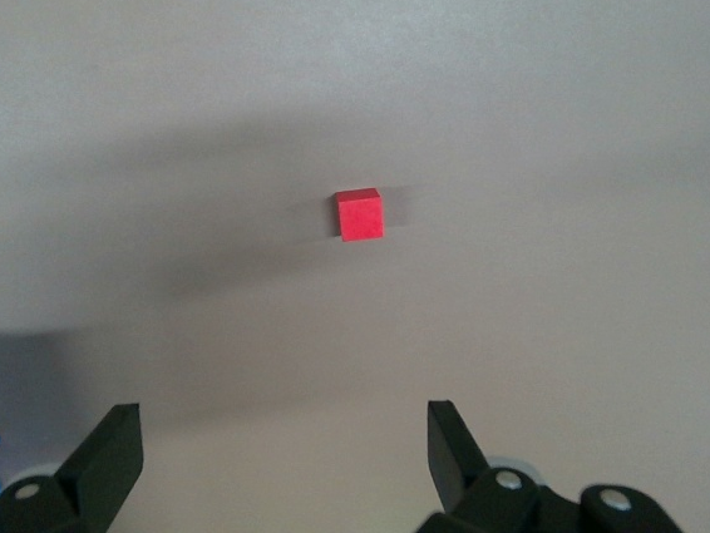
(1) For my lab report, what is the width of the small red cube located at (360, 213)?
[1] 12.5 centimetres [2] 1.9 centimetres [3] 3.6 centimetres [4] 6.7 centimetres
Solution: 3
